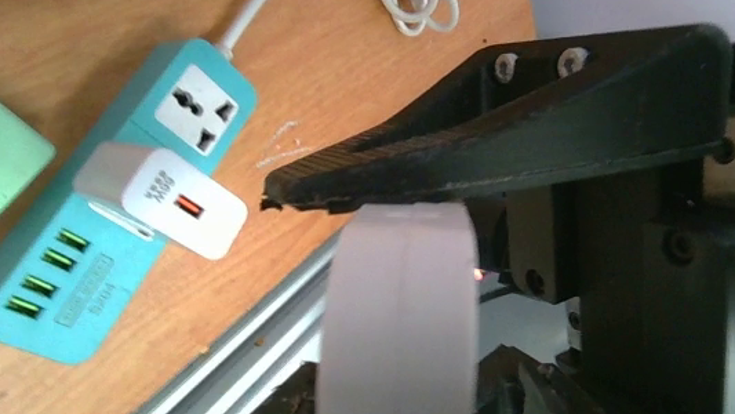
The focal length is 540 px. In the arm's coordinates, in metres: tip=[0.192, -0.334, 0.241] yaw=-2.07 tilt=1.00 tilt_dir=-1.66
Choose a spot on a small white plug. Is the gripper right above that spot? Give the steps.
Small white plug: pixel (146, 185)
Spot straight below the gripper: (13, 245)
Gap right in the picture: about 0.027 m
Gap up in the picture: about 0.026 m
Picture right, in the arm's axes = (cos(yaw), sin(yaw)) = (cos(-2.07), sin(-2.07)) = (-0.479, -0.878)
Picture up, in the arm's axes = (-sin(yaw), cos(yaw)) = (0.878, -0.479)
Move = gap right * picture right + gap up * picture up = 0.027 * (-0.479, -0.878) + 0.026 * (0.878, -0.479) = (0.010, -0.036) m
Target = tip + move = (0.192, -0.334) + (0.010, -0.036) = (0.202, -0.370) m
Distance to move = sqrt(0.010^2 + (-0.036)^2) = 0.037 m
Lined up (within 0.02 m)? 0.037 >= 0.02, so no
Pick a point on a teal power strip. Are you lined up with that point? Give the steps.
Teal power strip: pixel (66, 271)
Spot straight below the gripper: (13, 245)
Gap right in the picture: about 0.016 m
Gap up in the picture: about -0.013 m
Picture right, in the arm's axes = (cos(yaw), sin(yaw)) = (cos(-2.07), sin(-2.07)) = (-0.479, -0.878)
Picture up, in the arm's axes = (-sin(yaw), cos(yaw)) = (0.878, -0.479)
Move = gap right * picture right + gap up * picture up = 0.016 * (-0.479, -0.878) + (-0.013) * (0.878, -0.479) = (-0.019, -0.008) m
Target = tip + move = (0.192, -0.334) + (-0.019, -0.008) = (0.173, -0.342) m
Distance to move = sqrt((-0.019)^2 + (-0.008)^2) = 0.021 m
Lined up (within 0.02 m)? 0.021 >= 0.02, so no
